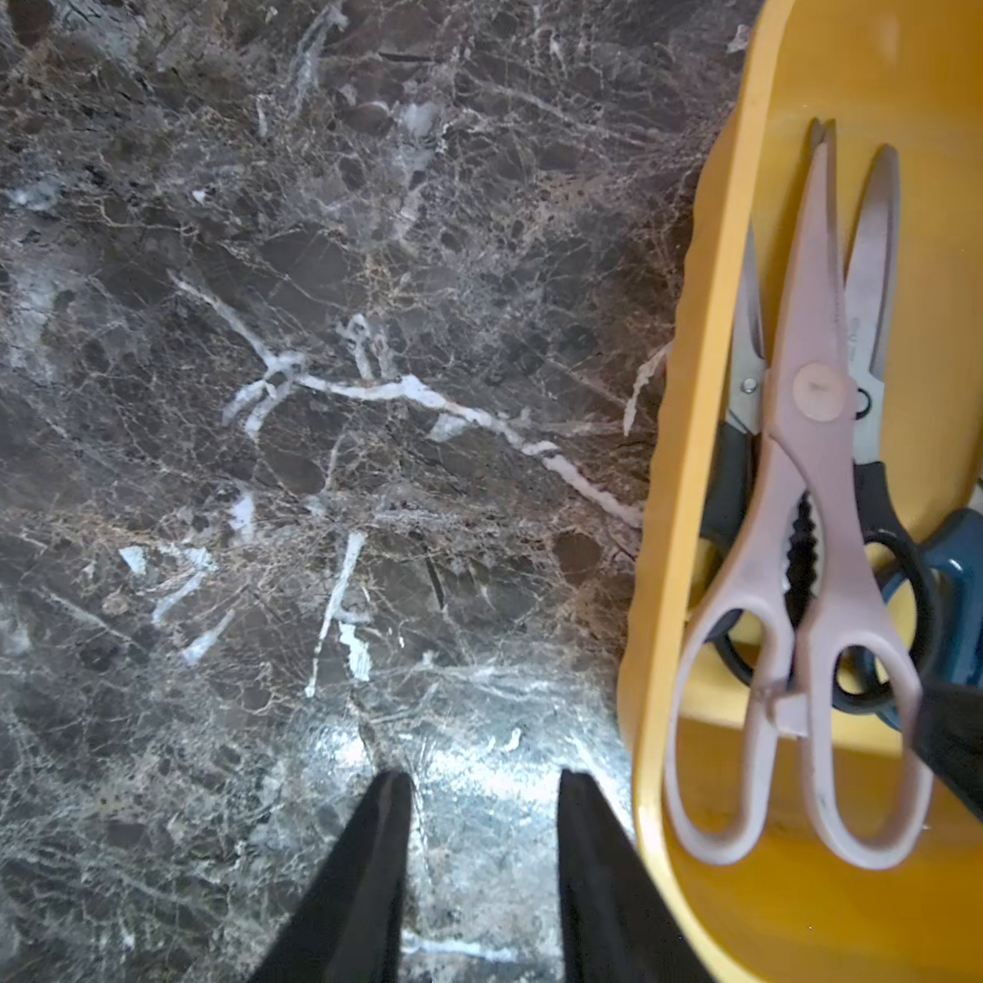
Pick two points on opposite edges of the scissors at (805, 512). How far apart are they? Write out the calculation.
True size ≈ 17.5 cm
Edges: (799, 737), (818, 127)
Size in the image = sqrt((818 - 799)^2 + (737 - 127)^2) = 610 px
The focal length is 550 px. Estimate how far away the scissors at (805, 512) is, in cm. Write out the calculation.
Distance from the camera = focal length * true size / size in the image = 550 * 17.5 / 610 = 15.8 cm
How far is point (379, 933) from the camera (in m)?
0.071
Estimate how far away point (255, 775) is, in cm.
18.8
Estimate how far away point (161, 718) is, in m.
0.188
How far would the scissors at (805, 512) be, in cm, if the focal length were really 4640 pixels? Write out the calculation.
Distance from the camera = focal length * true size / size in the image = 4640 * 17.5 / 610 = 133.1 cm
